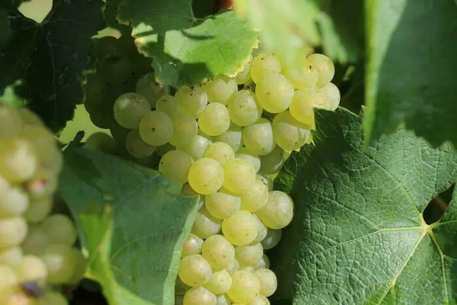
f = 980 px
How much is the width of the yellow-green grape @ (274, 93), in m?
0.014 meters
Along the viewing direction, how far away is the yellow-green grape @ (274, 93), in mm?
355 millimeters
